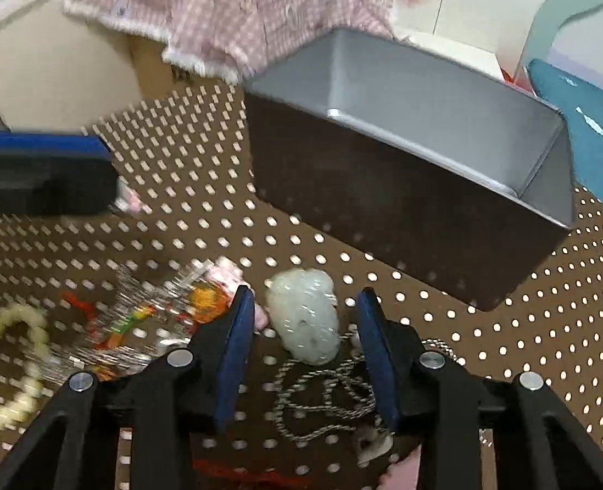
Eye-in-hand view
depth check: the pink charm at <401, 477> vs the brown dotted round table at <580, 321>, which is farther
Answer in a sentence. Of the pink charm at <401, 477> and the brown dotted round table at <580, 321>, the more distant from the viewpoint is the brown dotted round table.
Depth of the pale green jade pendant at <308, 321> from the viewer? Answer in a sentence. The depth at the pale green jade pendant at <308, 321> is 12.1 cm.
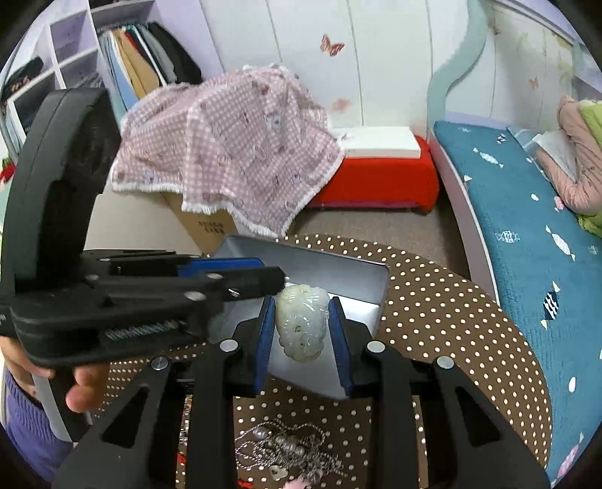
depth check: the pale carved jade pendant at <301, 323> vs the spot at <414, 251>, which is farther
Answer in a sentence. Of the pale carved jade pendant at <301, 323> and the spot at <414, 251>, the more distant from the viewpoint is the spot at <414, 251>.
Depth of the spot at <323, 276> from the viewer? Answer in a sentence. The depth at the spot at <323, 276> is 19.2 cm.
